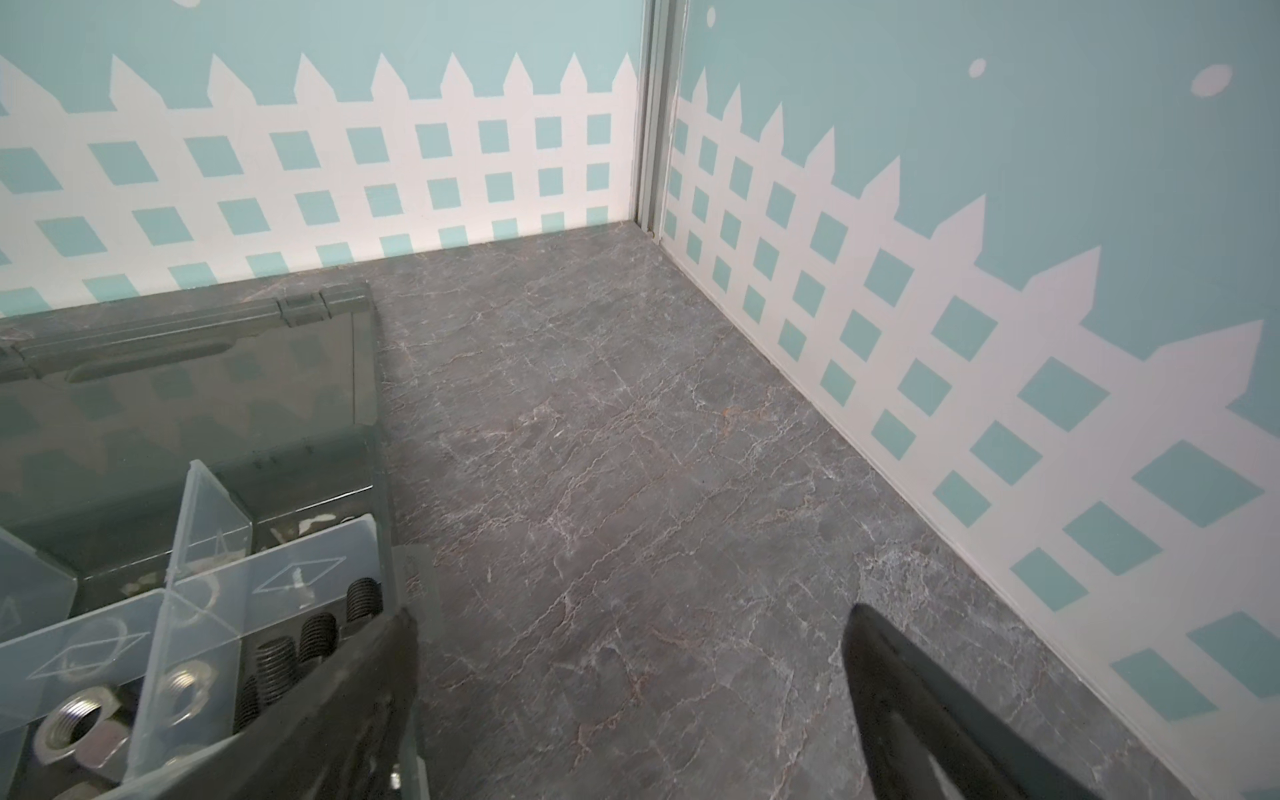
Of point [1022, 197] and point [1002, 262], point [1002, 262] is lower.
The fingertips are 143 millimetres off the tabletop.
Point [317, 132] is 99 millimetres above the tabletop.
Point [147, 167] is 82 millimetres above the tabletop.
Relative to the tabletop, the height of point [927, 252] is 116 millimetres.
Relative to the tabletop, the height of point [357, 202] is 37 millimetres.
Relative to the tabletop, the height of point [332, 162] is 74 millimetres.
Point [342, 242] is 0 millimetres above the tabletop.
